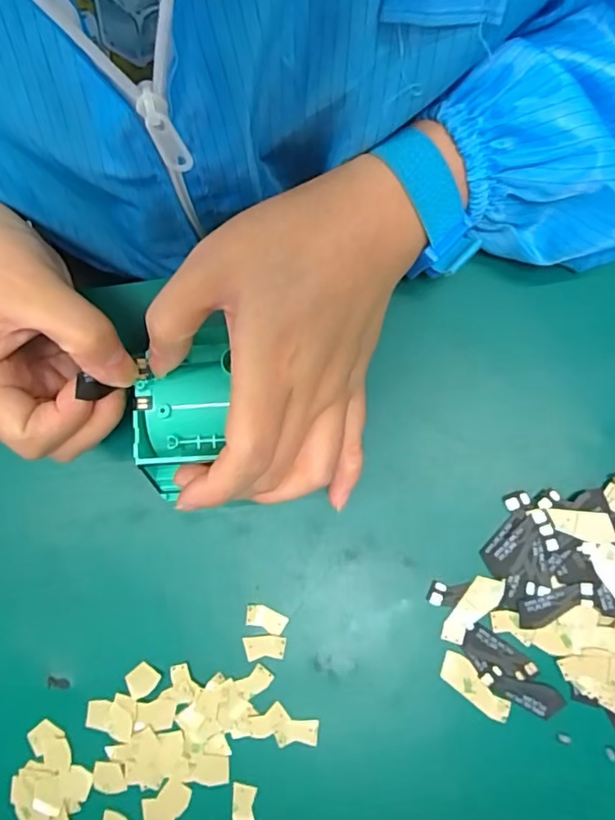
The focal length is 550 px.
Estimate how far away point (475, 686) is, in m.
0.258
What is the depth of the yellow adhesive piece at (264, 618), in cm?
27.1
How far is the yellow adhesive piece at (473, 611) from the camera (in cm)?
26.3
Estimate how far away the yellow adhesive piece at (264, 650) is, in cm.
27.1
